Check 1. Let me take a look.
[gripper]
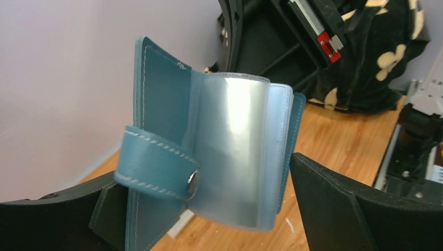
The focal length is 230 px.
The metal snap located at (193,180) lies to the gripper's left.
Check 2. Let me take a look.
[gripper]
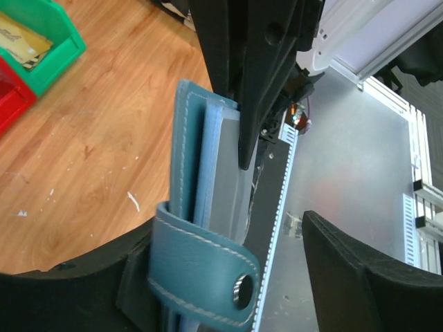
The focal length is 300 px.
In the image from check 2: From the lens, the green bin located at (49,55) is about 42 centimetres away.
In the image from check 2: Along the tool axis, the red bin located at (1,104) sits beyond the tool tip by 21 centimetres.
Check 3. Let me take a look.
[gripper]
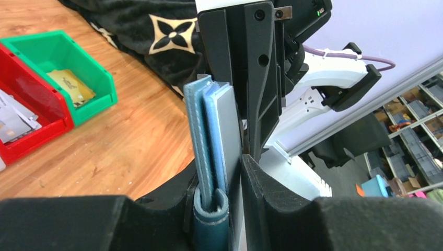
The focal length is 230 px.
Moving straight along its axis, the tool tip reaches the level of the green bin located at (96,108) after 25 centimetres.
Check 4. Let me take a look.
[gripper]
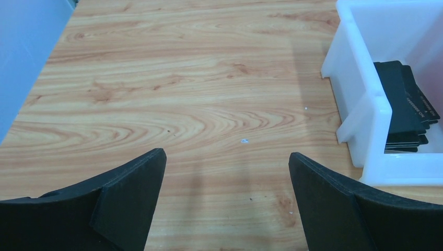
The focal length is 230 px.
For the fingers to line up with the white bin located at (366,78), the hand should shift 11 centimetres to the right.
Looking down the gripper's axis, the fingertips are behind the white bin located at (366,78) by 6 centimetres.
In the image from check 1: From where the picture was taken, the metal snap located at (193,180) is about 10 centimetres away.
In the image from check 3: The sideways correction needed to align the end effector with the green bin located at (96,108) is 28 centimetres to the left.
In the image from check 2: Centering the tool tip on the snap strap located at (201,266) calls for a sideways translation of 1 centimetre to the left.
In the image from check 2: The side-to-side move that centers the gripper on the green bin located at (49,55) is 28 centimetres to the left.
